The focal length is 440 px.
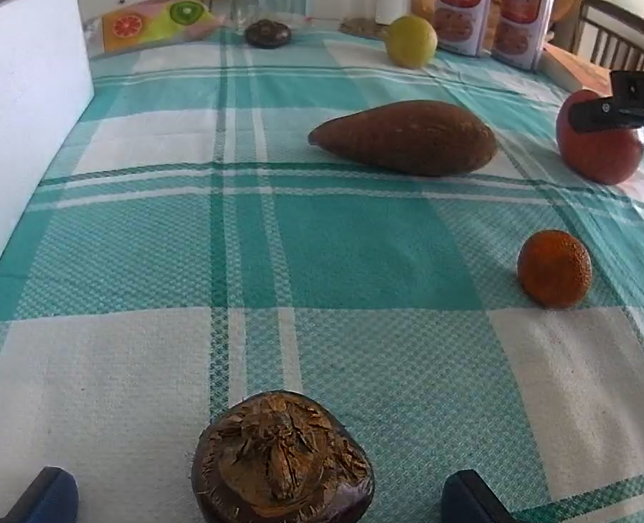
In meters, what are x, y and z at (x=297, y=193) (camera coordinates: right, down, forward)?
(-0.011, -0.031, 0.201)

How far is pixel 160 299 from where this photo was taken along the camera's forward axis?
14.5 centimetres

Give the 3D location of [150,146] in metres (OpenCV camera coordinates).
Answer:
(-0.092, -0.067, 0.228)

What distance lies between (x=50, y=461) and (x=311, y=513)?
0.250ft

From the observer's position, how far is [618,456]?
0.117 metres

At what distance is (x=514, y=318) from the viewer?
0.158m

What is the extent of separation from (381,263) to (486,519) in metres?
0.107

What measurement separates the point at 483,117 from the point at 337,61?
13.9 cm

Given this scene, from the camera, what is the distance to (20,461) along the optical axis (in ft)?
0.309

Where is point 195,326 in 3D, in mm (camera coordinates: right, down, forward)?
(-41, 21, 138)

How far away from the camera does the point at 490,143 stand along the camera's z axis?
214 millimetres

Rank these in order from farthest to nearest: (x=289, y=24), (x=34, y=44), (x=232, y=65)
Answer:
(x=289, y=24) → (x=232, y=65) → (x=34, y=44)

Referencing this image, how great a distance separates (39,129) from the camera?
19.6 centimetres

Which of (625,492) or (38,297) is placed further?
(38,297)

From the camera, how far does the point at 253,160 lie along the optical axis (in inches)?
8.68

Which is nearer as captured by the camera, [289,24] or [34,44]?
[34,44]

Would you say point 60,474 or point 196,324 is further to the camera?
point 196,324

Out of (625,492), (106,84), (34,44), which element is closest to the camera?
(625,492)

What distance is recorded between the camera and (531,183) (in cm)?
24.1

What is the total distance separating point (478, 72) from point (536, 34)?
130 millimetres

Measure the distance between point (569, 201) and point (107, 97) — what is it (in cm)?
31.6

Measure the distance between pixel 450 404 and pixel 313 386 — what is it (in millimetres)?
43

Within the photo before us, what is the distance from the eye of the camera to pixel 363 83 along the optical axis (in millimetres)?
330
